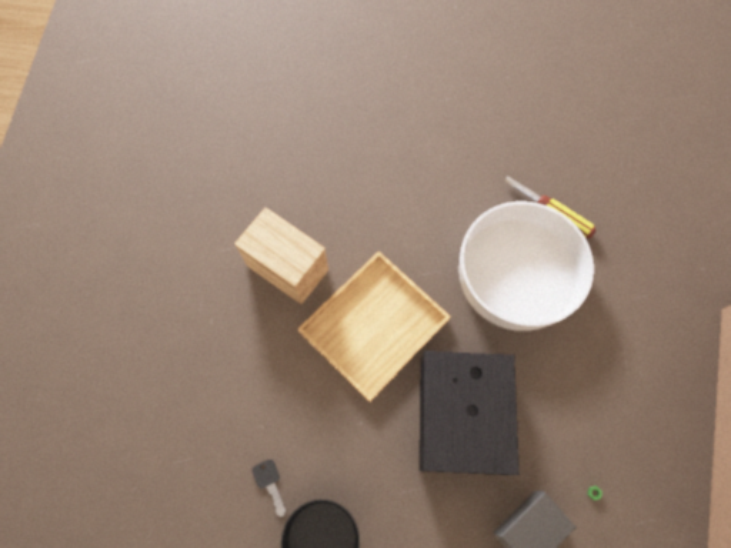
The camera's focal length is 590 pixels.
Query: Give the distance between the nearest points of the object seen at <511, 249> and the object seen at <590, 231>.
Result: 1 centimeter
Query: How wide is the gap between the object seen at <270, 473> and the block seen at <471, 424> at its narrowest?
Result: 12 centimeters
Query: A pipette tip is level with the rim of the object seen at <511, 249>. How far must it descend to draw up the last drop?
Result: 3 centimeters
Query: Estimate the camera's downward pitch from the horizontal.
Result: 71 degrees
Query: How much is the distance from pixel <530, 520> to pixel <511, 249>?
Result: 24 centimeters
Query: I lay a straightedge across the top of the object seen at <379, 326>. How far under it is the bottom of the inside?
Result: 1 centimeter
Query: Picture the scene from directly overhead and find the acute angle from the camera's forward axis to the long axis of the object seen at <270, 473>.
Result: 26 degrees
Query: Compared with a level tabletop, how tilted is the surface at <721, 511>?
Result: 90 degrees
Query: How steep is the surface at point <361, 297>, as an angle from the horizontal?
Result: 0 degrees
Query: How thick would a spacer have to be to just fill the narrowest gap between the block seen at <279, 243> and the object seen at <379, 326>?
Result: 2 centimeters
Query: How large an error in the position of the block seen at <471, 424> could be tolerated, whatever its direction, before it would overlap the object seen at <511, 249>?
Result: 3 centimeters
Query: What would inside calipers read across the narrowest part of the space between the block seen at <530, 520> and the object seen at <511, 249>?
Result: 13 centimeters
